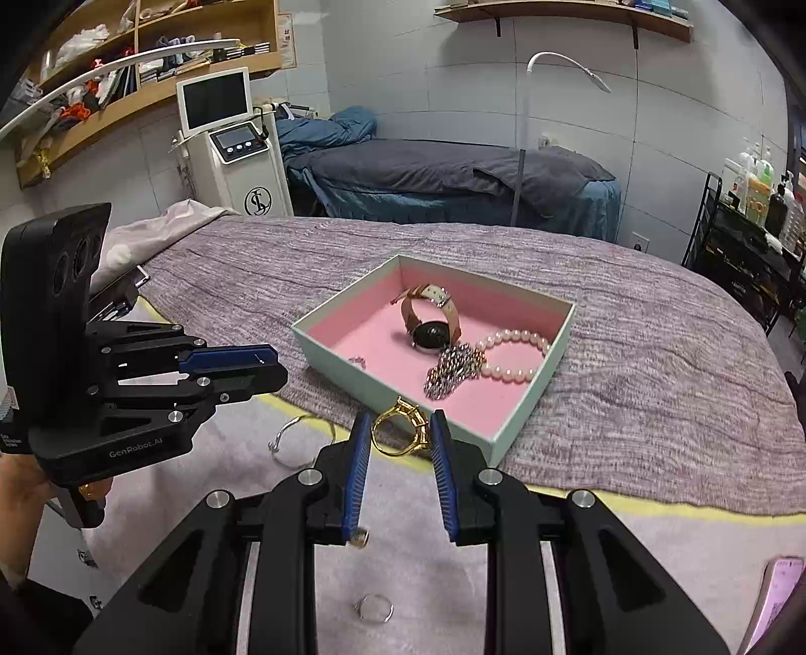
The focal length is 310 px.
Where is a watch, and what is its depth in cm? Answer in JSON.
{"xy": [433, 333], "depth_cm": 28.4}
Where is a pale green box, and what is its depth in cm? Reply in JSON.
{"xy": [303, 336], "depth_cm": 24.8}
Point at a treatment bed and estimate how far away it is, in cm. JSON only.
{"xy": [454, 177], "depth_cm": 82.2}
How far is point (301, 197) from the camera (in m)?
1.539
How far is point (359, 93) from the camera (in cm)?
174.6
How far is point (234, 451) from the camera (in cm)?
21.9
